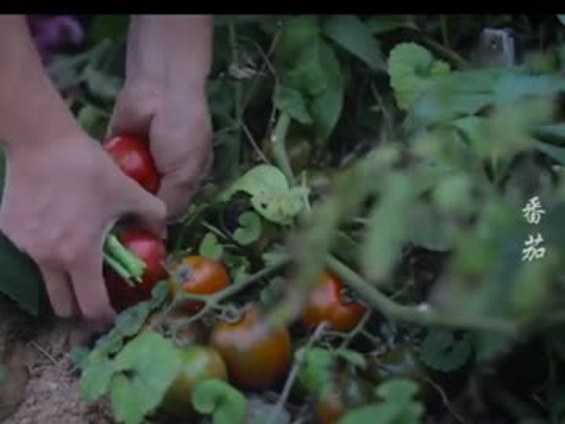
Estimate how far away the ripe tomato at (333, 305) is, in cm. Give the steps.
Edge pixels: (338, 277), (310, 328)
Actual size ≈ 5.3 cm
Size in pixels = √((338 − 310)² + (328 − 277)²) = 58 px
Focal length ≈ 1390 px
Distance = focal length × actual size / size in pixels = 1390 × 5.3 / 58 = 127.0 cm
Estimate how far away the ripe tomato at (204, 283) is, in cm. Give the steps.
Edge pixels: (180, 307), (227, 269)
Actual size ≈ 5.5 cm
Size in pixels = √((227 − 180)² + (307 − 269)²) = 60 px
Distance = focal length × actual size / size in pixels = 1390 × 5.5 / 60 = 127.4 cm
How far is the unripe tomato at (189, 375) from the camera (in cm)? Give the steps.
Edge pixels: (208, 346), (184, 415)
Actual size ≈ 6.3 cm
Size in pixels = √((208 − 184)² + (415 − 346)²) = 73 px
Distance = focal length × actual size / size in pixels = 1390 × 6.3 / 73 = 120.0 cm
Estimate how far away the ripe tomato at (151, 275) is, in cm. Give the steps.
Edge pixels: (132, 227), (132, 305)
Actual size ≈ 7.6 cm
Size in pixels = 305 − 227 = 78 px
Distance = focal length × actual size / size in pixels = 1390 × 7.6 / 78 = 135.4 cm
